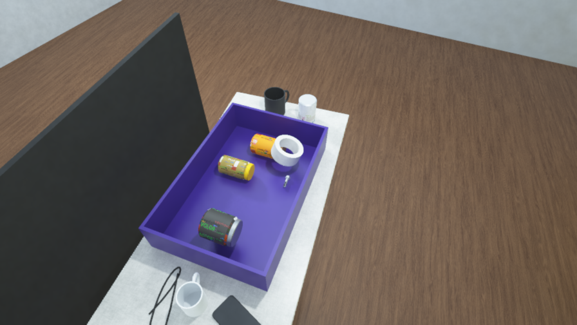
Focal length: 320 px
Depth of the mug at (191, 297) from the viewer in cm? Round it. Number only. 93
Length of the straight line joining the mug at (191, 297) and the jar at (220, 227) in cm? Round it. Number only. 22
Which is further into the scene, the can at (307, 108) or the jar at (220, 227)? can
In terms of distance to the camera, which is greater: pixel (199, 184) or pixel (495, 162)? pixel (495, 162)
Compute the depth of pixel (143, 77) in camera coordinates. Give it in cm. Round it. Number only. 120
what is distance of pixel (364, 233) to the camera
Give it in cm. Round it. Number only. 210
